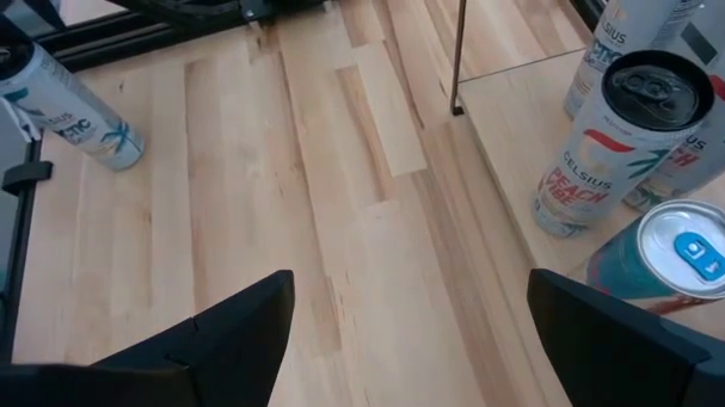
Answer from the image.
Operator: Does the blue-tab can seen at (677, 261) lie on the left-hand or right-hand side of the gripper? Tell me briefly.
Robot: Going by the photo, right.
Operator: what sideways move puts the gripper in line with the black lid seen at (657, 85), in cm? Tell me briefly.
Robot: Roughly 13.9 cm to the right.
Operator: Please tell me the depth of the black lid seen at (657, 85) as seen from the camera. [cm] Tell me briefly.
Robot: Depth: 20.8 cm.
Operator: By how much, and which way, is the white can seen at (640, 24) off to the side of the gripper, in cm? Tell me briefly.
Robot: Around 17.6 cm to the right.
Operator: Tell me the distance from the camera to the blue-tab can seen at (677, 261). [cm] Tell me briefly.
Robot: Depth: 19.1 cm.
